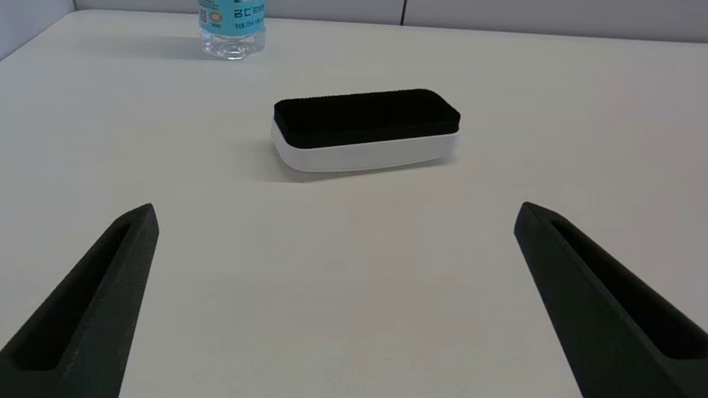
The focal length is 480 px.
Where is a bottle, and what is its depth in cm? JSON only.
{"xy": [223, 37], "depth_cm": 45.8}
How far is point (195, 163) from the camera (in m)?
0.33
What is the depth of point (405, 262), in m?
0.27
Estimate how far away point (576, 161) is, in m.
0.36
